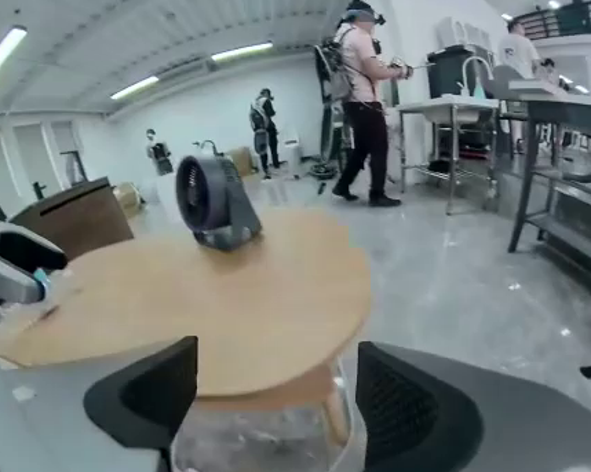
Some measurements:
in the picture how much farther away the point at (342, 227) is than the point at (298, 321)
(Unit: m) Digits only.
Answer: 0.18
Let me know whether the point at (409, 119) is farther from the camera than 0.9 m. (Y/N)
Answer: Y
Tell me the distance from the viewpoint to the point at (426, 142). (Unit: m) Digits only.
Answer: 1.86
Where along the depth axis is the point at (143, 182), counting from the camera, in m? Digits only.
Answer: 4.72
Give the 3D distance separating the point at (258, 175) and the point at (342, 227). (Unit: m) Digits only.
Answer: 4.17
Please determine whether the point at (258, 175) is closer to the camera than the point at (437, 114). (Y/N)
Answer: N
